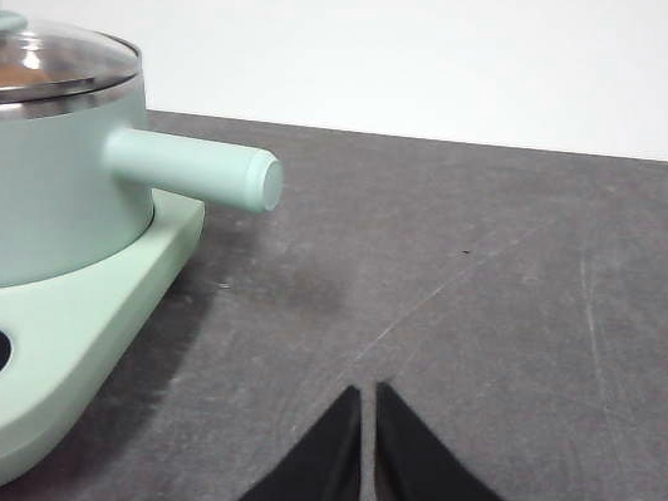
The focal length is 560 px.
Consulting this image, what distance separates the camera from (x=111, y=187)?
29.5 cm

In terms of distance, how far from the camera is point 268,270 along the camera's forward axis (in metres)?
0.412

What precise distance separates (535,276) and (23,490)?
1.147ft

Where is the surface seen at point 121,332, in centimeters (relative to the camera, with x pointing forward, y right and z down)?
(27.6, -10.1, 3.9)

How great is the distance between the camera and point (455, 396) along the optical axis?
0.309 meters

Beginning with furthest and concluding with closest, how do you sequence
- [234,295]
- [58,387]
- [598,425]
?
1. [234,295]
2. [598,425]
3. [58,387]

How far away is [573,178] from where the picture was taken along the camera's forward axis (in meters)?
0.623

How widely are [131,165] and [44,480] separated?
0.148m

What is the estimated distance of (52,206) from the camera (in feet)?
0.900

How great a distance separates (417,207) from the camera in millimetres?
527

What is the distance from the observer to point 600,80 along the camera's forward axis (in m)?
0.661

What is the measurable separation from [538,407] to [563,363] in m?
0.047

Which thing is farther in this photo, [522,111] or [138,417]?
[522,111]

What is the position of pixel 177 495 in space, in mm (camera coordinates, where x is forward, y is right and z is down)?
(246, -67, 106)

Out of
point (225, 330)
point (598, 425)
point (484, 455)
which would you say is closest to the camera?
point (484, 455)

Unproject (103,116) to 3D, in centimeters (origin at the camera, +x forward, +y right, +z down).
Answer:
(27.9, -10.9, -6.4)

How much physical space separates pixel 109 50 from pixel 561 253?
0.361 meters

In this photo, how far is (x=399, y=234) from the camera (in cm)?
47.7

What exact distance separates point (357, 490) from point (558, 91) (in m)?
0.665

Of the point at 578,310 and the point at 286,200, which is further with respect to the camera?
the point at 286,200

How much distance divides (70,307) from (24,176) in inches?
2.42

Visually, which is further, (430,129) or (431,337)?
(430,129)

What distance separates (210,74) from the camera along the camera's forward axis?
715mm
